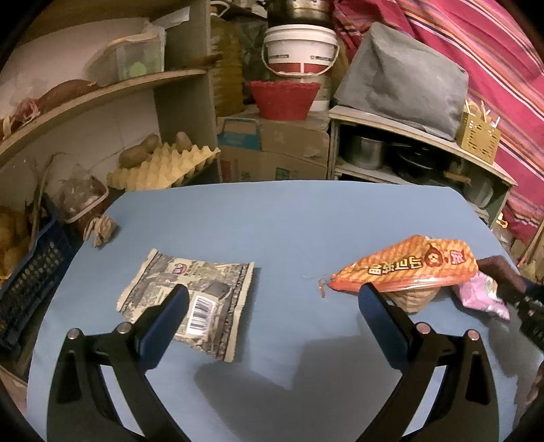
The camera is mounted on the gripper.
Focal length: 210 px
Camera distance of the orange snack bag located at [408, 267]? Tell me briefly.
Looks like 0.151 m.
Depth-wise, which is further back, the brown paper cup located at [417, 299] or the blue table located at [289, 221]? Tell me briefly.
The blue table, it's more distant.
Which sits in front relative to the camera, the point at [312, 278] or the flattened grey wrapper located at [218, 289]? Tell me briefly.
That would be the flattened grey wrapper located at [218, 289].
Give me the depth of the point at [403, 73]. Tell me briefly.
Roughly 0.447 m from the viewpoint.
